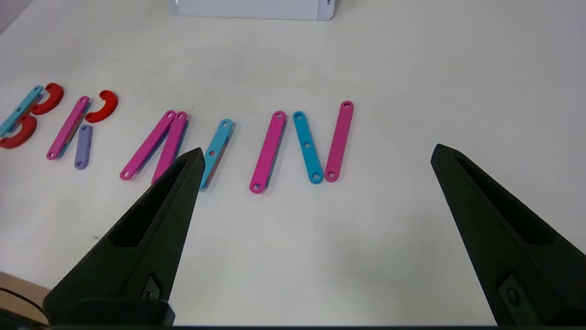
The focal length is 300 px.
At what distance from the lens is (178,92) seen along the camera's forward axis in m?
0.506

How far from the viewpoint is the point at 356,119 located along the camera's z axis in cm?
41.7

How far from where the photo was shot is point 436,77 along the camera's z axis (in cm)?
42.9

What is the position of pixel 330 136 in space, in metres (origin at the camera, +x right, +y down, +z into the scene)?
(0.049, -0.044, 0.411)

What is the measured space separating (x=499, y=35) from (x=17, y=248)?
76.8 cm

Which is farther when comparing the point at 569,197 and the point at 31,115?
the point at 31,115

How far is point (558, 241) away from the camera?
7.8 centimetres

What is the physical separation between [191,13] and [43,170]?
39.4cm

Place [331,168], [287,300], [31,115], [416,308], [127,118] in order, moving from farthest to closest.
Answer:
1. [31,115]
2. [127,118]
3. [331,168]
4. [287,300]
5. [416,308]

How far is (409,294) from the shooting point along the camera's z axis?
30.4cm

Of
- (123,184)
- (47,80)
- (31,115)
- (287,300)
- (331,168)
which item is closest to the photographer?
(287,300)

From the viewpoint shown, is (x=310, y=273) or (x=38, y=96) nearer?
(x=310, y=273)

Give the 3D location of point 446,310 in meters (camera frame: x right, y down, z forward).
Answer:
(0.149, 0.139, 0.292)

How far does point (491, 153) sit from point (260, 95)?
0.328 m

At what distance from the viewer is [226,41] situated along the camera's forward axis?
54.7 centimetres

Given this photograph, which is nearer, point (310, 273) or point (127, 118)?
point (310, 273)

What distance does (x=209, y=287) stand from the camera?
0.343 m

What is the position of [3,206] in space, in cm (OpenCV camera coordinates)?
(-45.0, 5.7, 45.7)

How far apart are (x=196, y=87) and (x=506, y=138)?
18.19 inches

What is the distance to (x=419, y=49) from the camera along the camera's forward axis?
0.459m

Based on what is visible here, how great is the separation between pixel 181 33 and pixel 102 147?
0.882 feet

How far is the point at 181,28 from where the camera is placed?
0.589 metres

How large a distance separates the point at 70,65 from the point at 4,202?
29.6cm
